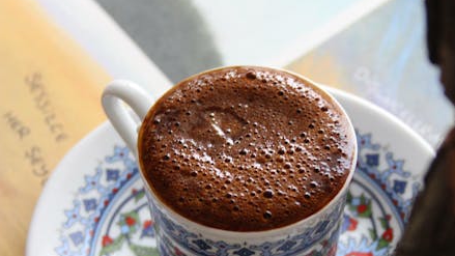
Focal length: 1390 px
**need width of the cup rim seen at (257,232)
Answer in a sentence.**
The physical width of the cup rim seen at (257,232) comes out to 5.5 cm.

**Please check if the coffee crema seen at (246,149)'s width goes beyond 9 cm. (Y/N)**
N

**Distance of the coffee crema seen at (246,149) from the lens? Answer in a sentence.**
The camera is separated from the coffee crema seen at (246,149) by 38.6 cm.

